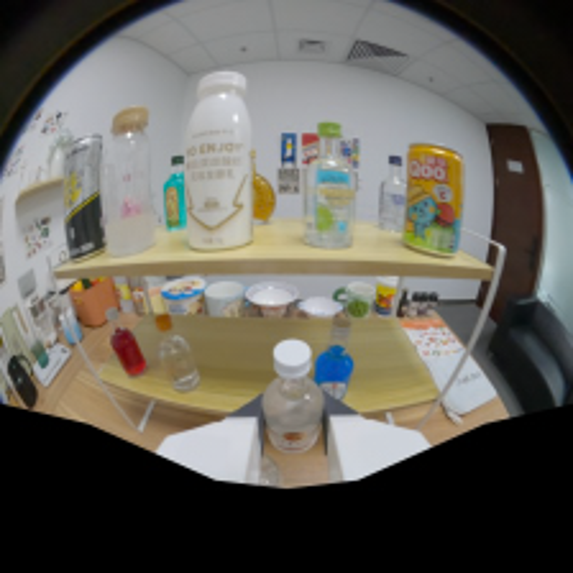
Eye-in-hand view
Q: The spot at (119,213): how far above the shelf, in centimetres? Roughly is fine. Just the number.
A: 21
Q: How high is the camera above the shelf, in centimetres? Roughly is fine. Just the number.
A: 21
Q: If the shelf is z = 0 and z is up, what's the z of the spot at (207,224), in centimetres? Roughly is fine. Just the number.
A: 19
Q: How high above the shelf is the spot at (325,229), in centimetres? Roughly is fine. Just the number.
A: 18
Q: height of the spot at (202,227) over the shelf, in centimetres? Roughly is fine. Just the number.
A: 19
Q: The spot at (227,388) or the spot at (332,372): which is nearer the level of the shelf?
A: spot at (227,388)
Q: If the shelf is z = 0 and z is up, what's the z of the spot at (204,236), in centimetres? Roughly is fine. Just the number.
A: 18
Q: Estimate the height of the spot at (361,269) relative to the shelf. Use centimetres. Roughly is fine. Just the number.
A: 16
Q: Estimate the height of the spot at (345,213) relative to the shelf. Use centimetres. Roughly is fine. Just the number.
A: 20
